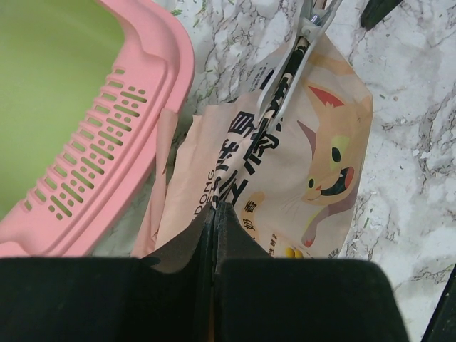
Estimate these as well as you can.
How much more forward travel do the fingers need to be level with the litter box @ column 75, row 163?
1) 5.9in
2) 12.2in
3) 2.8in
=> 3)
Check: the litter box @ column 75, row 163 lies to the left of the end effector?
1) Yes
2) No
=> 1)
